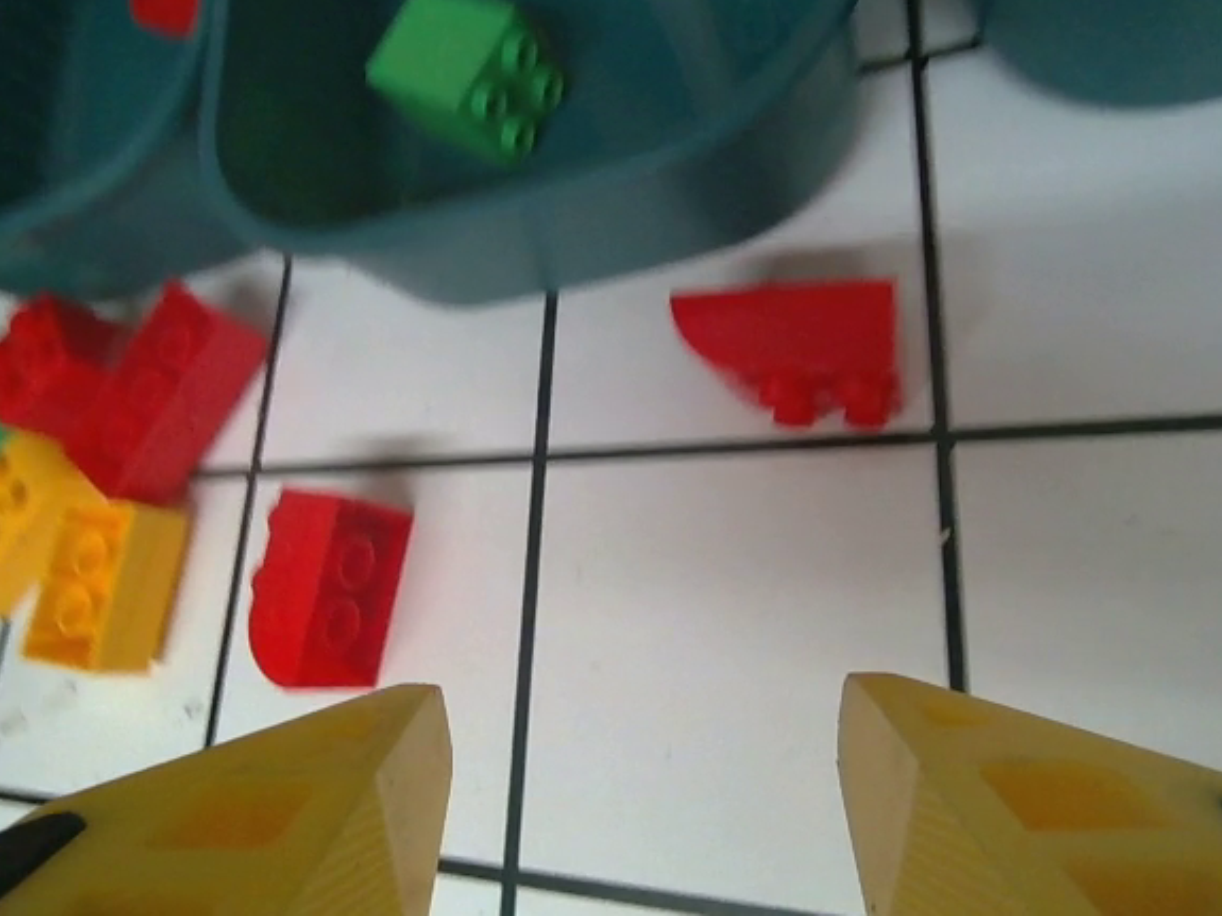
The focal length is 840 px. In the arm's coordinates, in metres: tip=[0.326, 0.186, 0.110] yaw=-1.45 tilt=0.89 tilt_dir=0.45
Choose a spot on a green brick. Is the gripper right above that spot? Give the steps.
Green brick: pixel (460, 56)
Where the gripper would land: (812, 726)
Offset right in the picture ≈ -0.070 m
Offset up in the picture ≈ 0.171 m
Picture right, in the arm's axes = (cos(yaw), sin(yaw)) = (cos(-1.45), sin(-1.45)) = (0.121, -0.993)
Picture up, in the arm's axes = (-sin(yaw), cos(yaw)) = (0.993, 0.121)
Move = offset right × picture right + offset up × picture up = -0.070 × (0.121, -0.993) + 0.171 × (0.993, 0.121) = (0.161, 0.090) m
Goal = tip + move = (0.326, 0.186) + (0.161, 0.090) = (0.487, 0.276) m
Length of the move = √(0.161² + 0.090²) = 0.184 m
Lined up (within 0.02 m)? 0.184 ≥ 0.02, so no
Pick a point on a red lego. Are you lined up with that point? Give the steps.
Red lego: pixel (328, 577)
Where the gripper would land: (812, 726)
Offset right in the picture ≈ -0.108 m
Offset up in the picture ≈ 0.036 m
Picture right, in the arm's axes = (cos(yaw), sin(yaw)) = (cos(-1.45), sin(-1.45)) = (0.121, -0.993)
Picture up, in the arm's axes = (-sin(yaw), cos(yaw)) = (0.993, 0.121)
Move = offset right × picture right + offset up × picture up = -0.108 × (0.121, -0.993) + 0.036 × (0.993, 0.121) = (0.023, 0.112) m
Goal = tip + move = (0.326, 0.186) + (0.023, 0.112) = (0.349, 0.298) m
Length of the move = √(0.023² + 0.112²) = 0.114 m
Lined up (within 0.02 m)? 0.114 ≥ 0.02, so no
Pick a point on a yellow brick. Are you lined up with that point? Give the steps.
Yellow brick: pixel (109, 585)
Where the gripper would land: (812, 726)
Offset right in the picture ≈ -0.190 m
Offset up in the picture ≈ 0.040 m
Picture right, in the arm's axes = (cos(yaw), sin(yaw)) = (cos(-1.45), sin(-1.45)) = (0.121, -0.993)
Picture up, in the arm's axes = (-sin(yaw), cos(yaw)) = (0.993, 0.121)
Move = offset right × picture right + offset up × picture up = -0.190 × (0.121, -0.993) + 0.040 × (0.993, 0.121) = (0.017, 0.194) m
Goal = tip + move = (0.326, 0.186) + (0.017, 0.194) = (0.343, 0.380) m
Length of the move = √(0.017² + 0.194²) = 0.195 m
Lined up (within 0.02 m)? 0.195 ≥ 0.02, so no
